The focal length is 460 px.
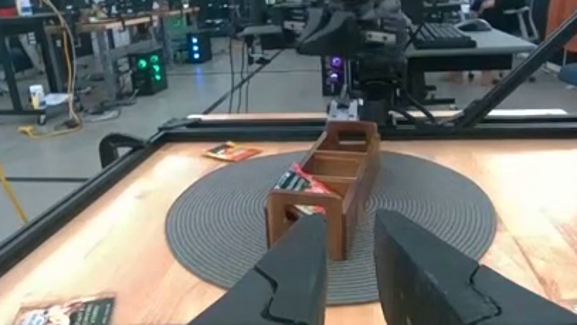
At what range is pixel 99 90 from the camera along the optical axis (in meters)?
4.859

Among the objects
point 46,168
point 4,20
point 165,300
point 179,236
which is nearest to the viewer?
point 165,300

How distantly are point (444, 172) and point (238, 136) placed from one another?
350mm

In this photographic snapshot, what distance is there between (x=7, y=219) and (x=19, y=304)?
2458 mm

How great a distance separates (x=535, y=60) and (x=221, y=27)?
4.813 m

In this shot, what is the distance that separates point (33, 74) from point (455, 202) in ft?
16.115

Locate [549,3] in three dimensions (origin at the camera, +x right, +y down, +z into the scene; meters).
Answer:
(2.232, -1.358, 3.778)

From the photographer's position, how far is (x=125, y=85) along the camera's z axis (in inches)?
190.75

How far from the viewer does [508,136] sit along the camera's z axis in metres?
0.718

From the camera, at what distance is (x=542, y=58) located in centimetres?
68.5

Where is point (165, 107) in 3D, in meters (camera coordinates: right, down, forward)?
(-1.183, -0.534, 4.432)

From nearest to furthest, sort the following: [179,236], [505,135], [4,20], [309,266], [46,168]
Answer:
[309,266], [179,236], [505,135], [46,168], [4,20]

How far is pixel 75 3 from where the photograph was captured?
416.6cm

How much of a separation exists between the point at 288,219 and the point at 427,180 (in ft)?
0.734

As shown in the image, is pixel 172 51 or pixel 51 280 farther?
pixel 172 51

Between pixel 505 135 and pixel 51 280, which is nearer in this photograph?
pixel 51 280

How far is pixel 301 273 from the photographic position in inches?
2.88

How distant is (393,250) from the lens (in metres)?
0.086

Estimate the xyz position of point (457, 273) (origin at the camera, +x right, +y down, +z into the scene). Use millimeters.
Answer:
(26, 17, 70)

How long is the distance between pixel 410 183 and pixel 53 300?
410 mm

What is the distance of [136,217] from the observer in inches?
21.49

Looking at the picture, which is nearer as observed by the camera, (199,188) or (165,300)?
(165,300)

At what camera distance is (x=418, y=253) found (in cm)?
7.9
